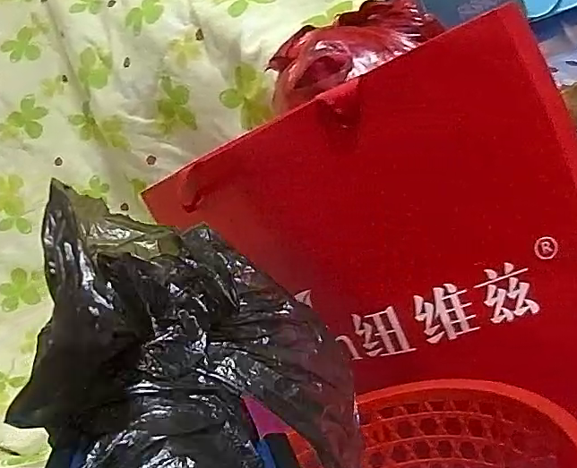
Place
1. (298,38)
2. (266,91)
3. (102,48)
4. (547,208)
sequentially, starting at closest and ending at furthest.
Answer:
(547,208), (298,38), (266,91), (102,48)

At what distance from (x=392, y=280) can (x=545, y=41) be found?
38.9 centimetres

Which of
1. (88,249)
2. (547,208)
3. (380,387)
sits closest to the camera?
(88,249)

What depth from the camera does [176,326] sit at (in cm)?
11.2

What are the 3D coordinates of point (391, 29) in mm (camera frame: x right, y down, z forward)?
(111, -205, 527)

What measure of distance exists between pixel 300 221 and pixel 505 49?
0.163 metres

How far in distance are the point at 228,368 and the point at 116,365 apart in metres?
0.023

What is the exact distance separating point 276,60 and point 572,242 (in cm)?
40.0

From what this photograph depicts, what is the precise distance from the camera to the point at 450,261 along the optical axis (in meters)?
0.321

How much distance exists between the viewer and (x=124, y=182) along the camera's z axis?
3.662 feet

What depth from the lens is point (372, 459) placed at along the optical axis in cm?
34.5

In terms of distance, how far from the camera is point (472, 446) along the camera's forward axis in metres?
0.313

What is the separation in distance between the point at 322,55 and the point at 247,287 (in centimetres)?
42.6

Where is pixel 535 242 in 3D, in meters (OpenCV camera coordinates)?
(0.146, 0.001, 0.300)

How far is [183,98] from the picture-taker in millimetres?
828

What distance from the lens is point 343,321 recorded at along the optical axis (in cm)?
36.6

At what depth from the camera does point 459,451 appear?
32.0 centimetres

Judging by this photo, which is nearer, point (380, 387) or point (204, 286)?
point (204, 286)

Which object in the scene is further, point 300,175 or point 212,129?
point 212,129

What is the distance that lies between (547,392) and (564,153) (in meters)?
0.153

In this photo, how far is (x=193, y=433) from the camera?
98 millimetres

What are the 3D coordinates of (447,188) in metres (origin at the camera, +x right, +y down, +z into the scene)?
(0.091, -0.027, 0.305)
